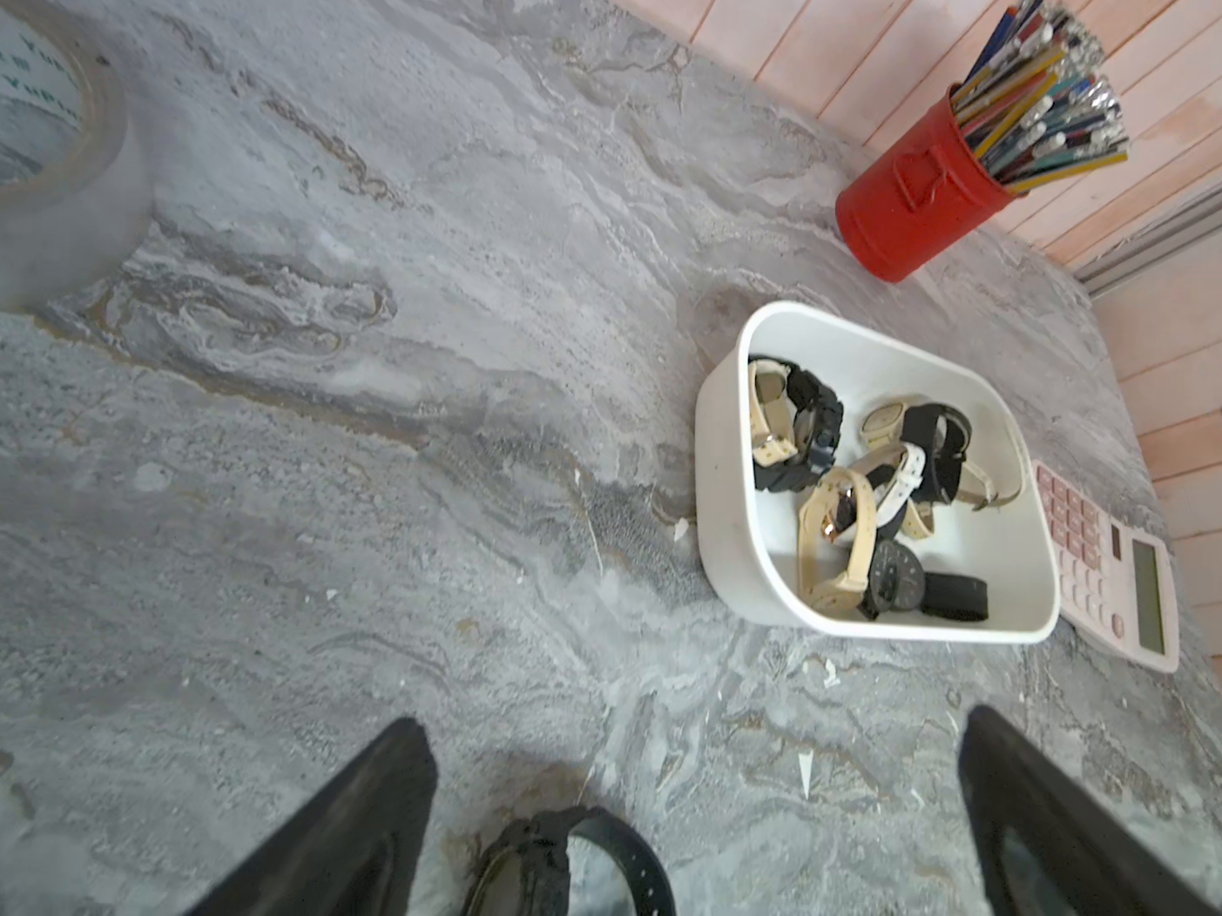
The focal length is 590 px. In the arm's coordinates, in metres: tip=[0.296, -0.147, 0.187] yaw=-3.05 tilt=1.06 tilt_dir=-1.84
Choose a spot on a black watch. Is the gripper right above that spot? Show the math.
Black watch: at (555, 860)
Where the gripper would land: (462, 737)
Offset right in the image ≈ 0.026 m
Offset up in the image ≈ -0.034 m
Image right, in the arm's axes = (cos(yaw), sin(yaw)) = (cos(-3.05), sin(-3.05)) = (-0.996, -0.091)
Image up, in the arm's axes = (-sin(yaw), cos(yaw)) = (0.091, -0.996)
Move = offset right × image right + offset up × image up = 0.026 × (-0.996, -0.091) + (-0.034) × (0.091, -0.996) = (-0.029, 0.031) m
Goal = tip + move = (0.296, -0.147) + (-0.029, 0.031) = (0.267, -0.116) m
Length of the move = √((-0.029)² + 0.031²) = 0.042 m
Lined up (within 0.02 m)? 0.042 ≥ 0.02, so no
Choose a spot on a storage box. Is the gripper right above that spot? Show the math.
Storage box: at (719, 495)
Where the gripper would land: (462, 737)
Offset right in the image ≈ 0.094 m
Offset up in the image ≈ 0.096 m
Image right, in the arm's axes = (cos(yaw), sin(yaw)) = (cos(-3.05), sin(-3.05)) = (-0.996, -0.091)
Image up, in the arm's axes = (-sin(yaw), cos(yaw)) = (0.091, -0.996)
Move = offset right × image right + offset up × image up = 0.094 × (-0.996, -0.091) + 0.096 × (0.091, -0.996) = (-0.085, -0.104) m
Goal = tip + move = (0.296, -0.147) + (-0.085, -0.104) = (0.211, -0.251) m
Length of the move = √((-0.085)² + (-0.104)²) = 0.134 m
Lined up (within 0.02 m)? 0.134 ≥ 0.02, so no
